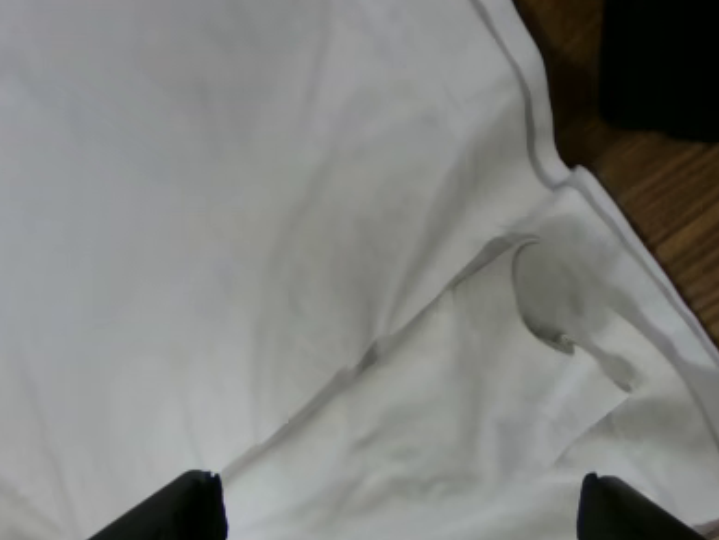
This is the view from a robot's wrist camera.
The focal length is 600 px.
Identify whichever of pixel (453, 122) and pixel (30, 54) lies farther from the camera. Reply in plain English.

That's pixel (30, 54).

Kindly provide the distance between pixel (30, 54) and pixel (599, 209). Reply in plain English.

The distance is about 0.228 metres.

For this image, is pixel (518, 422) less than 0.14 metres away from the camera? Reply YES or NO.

NO

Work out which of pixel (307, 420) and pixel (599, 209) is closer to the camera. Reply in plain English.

The closer one is pixel (599, 209).

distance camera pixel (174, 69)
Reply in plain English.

Pixel (174, 69) sits about 0.216 metres away.

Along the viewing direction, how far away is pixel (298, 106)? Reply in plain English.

I'd estimate 0.196 metres.

